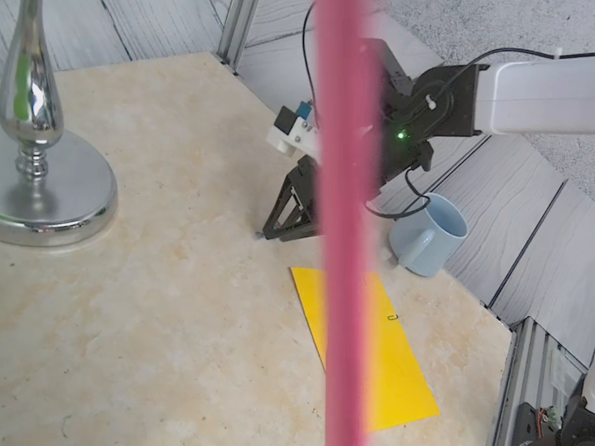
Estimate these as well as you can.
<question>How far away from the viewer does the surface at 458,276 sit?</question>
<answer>The distance from the camera to the surface at 458,276 is 0.776 meters.</answer>
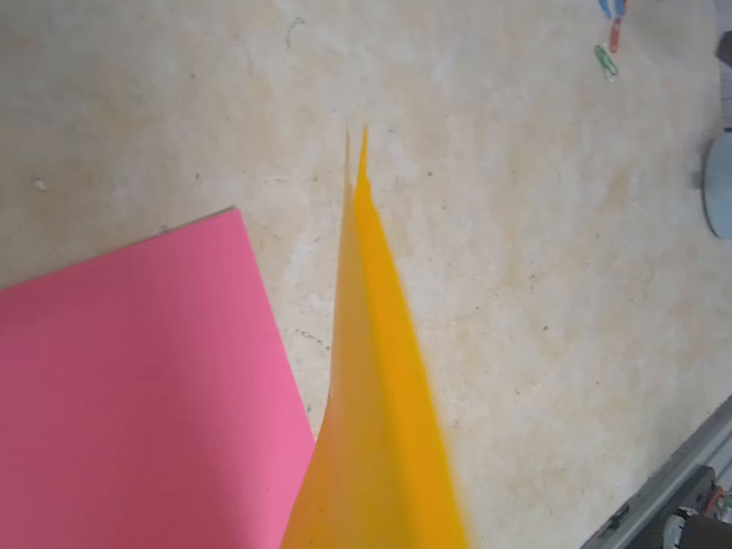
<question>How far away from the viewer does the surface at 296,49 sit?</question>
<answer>The distance from the camera to the surface at 296,49 is 0.243 meters.</answer>
